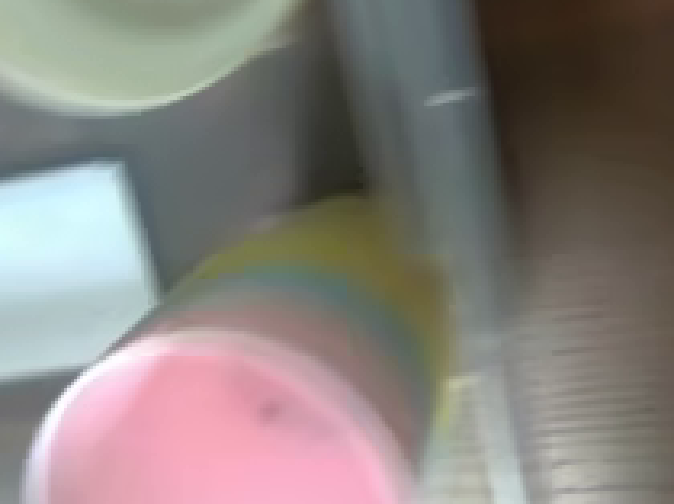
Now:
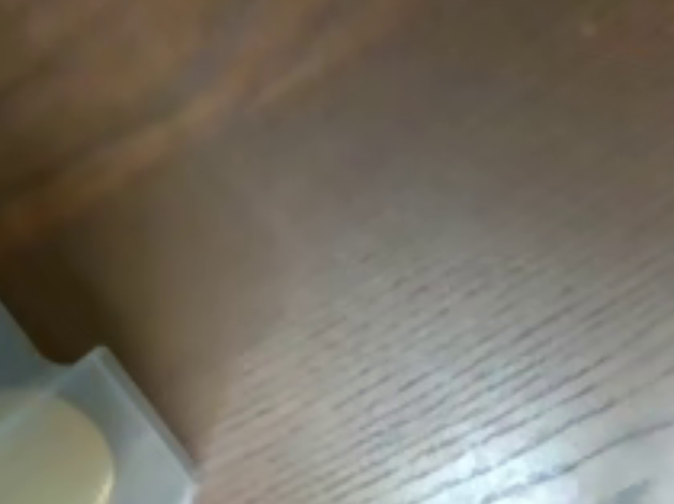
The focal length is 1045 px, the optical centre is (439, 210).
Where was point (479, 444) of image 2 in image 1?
out of view
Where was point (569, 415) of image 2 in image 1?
out of view
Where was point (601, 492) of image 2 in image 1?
out of view
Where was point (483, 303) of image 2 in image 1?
out of view
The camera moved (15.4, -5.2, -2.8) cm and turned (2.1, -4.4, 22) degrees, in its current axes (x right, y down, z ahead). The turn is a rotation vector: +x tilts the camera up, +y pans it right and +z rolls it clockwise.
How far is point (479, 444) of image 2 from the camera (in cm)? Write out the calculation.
In image 1: out of view, so can't triangulate
Depth by eye ≈ 36.6 cm
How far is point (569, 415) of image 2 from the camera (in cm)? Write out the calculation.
In image 1: out of view, so can't triangulate
Depth by eye ≈ 35.9 cm
